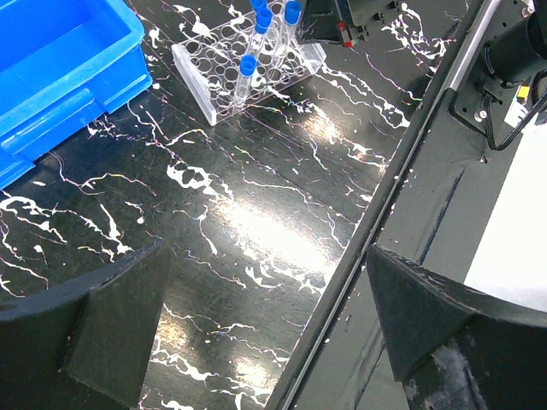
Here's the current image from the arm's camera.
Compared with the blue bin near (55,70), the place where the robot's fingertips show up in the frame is lower.
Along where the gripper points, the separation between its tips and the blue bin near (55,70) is 21.8 cm.
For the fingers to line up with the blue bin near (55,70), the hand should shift 20.7 cm left.
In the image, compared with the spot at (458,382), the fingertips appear higher.
